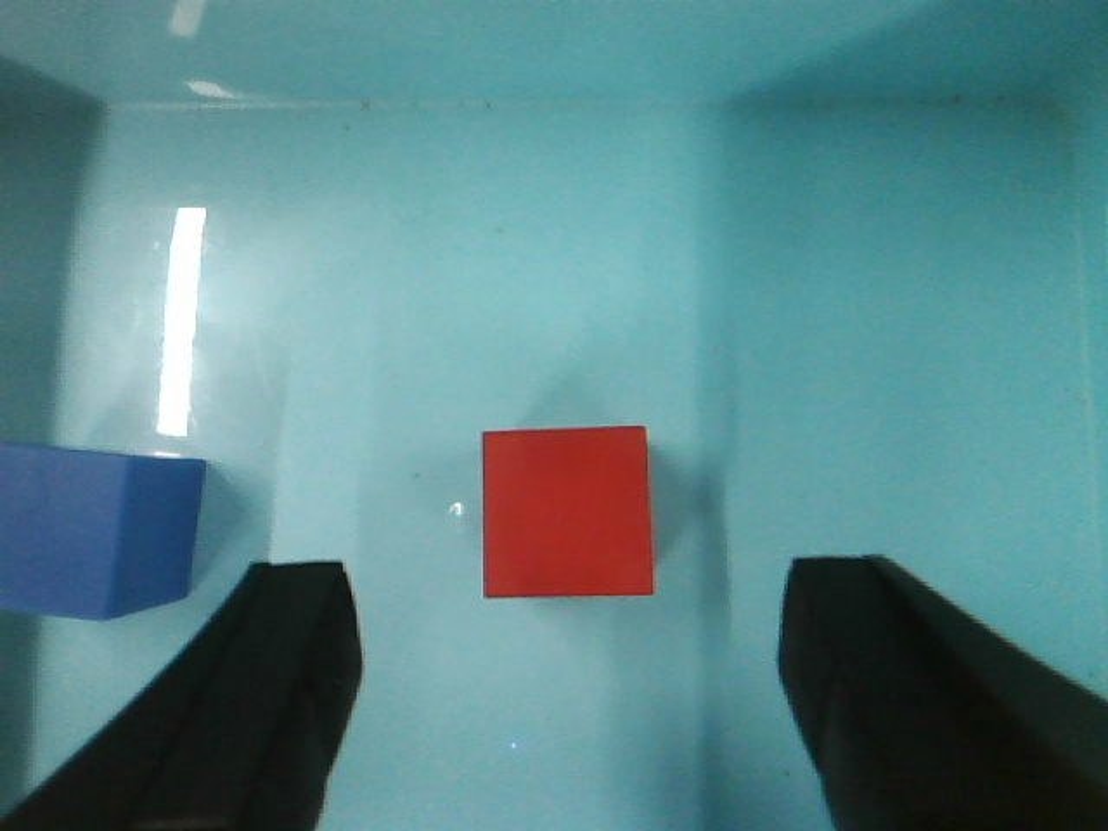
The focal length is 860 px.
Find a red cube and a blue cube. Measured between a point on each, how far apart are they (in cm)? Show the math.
Red cube: at (566, 511), depth ≈ 17.8 cm
Blue cube: at (96, 528), depth ≈ 18.5 cm
Offset across the image ≈ 10.0 cm
Depth offset = 18.5 − 17.8 = 0.7 cm
Total distance = √(offset across the image² + depth offset²) = √(10.0² + 0.7²) = 10.0 cm
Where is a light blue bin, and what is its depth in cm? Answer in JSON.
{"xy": [901, 260], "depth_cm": 22.0}
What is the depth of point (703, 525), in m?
0.211
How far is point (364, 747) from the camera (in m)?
0.208
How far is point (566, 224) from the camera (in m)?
0.224
